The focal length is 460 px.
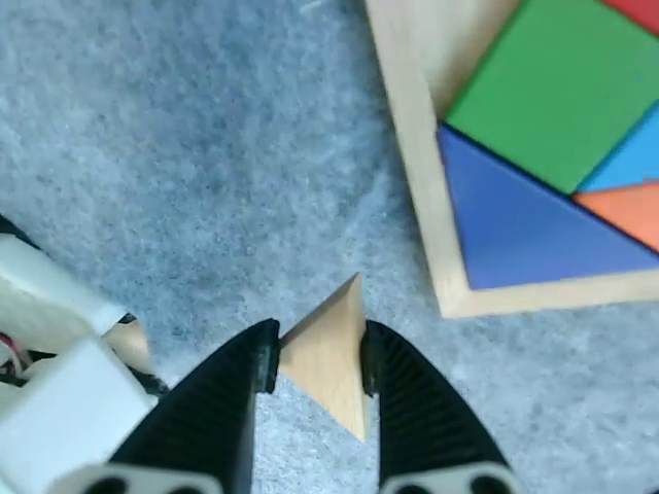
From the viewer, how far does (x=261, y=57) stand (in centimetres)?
12.1

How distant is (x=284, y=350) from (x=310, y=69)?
0.07 metres

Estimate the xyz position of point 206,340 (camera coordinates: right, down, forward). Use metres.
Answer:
(-0.051, 0.035, 0.176)

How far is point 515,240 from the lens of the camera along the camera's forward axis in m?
0.12

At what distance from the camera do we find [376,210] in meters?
0.14

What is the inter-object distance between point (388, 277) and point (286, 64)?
6.9 centimetres

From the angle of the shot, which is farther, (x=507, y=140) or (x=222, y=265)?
(x=222, y=265)

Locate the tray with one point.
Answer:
(416, 185)

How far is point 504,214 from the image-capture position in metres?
0.12

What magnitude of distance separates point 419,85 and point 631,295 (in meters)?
0.08

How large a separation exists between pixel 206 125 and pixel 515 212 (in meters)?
0.09

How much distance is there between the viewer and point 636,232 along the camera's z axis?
0.11 meters

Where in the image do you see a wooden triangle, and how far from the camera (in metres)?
(332,378), 0.120 metres

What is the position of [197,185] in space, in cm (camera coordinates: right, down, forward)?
(-4.5, -1.9, 14.5)

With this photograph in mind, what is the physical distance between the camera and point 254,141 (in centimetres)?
13.3

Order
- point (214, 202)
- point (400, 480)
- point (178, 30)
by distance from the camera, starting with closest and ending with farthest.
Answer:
point (400, 480) → point (178, 30) → point (214, 202)

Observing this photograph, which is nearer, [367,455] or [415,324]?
[415,324]

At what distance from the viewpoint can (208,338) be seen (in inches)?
6.89

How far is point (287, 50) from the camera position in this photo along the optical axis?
0.390ft
